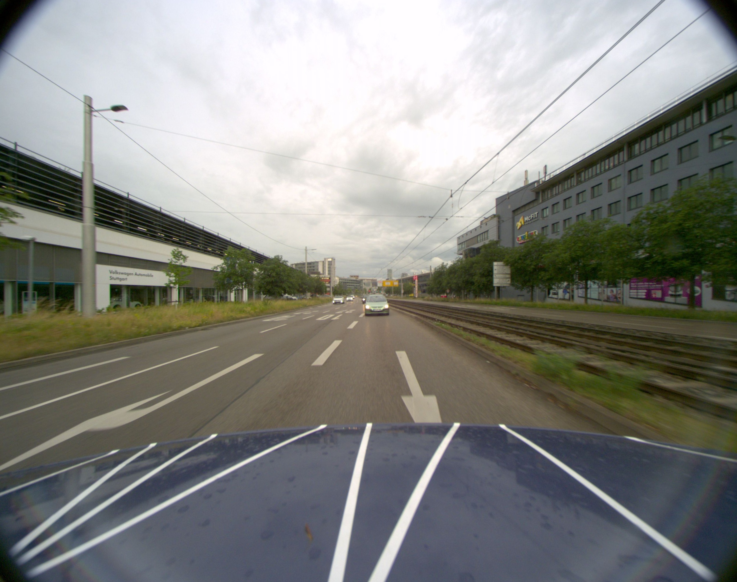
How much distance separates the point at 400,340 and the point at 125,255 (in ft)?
107

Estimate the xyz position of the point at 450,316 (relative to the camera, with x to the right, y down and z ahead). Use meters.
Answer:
(5.77, 1.60, 18.61)

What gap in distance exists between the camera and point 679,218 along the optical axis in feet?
57.9

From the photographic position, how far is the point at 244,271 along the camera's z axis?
1081 inches

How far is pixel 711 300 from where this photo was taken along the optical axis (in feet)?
86.8

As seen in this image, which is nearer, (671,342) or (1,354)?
(1,354)

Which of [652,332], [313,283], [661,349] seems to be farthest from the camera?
[313,283]

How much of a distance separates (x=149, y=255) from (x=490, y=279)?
156 ft

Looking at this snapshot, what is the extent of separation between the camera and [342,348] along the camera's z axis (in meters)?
7.96

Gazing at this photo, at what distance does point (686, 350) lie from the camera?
287 inches

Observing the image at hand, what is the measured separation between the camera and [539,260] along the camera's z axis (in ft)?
112

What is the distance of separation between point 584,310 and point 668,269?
6.27m

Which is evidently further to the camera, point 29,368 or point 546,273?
point 546,273

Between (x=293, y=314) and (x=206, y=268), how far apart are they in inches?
1099

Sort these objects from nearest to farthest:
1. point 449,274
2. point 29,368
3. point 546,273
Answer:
point 29,368 → point 546,273 → point 449,274

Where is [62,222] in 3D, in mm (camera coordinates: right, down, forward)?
(-25589, -5899, 21571)

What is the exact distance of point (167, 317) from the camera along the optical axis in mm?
12207

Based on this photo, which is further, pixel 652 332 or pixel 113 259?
pixel 113 259

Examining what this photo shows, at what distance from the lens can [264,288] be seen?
114 ft

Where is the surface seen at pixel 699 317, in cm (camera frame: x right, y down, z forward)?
(1994, 142, 1566)

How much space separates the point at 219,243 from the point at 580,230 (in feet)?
197

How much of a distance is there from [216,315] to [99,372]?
10.8m

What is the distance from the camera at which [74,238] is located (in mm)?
22239
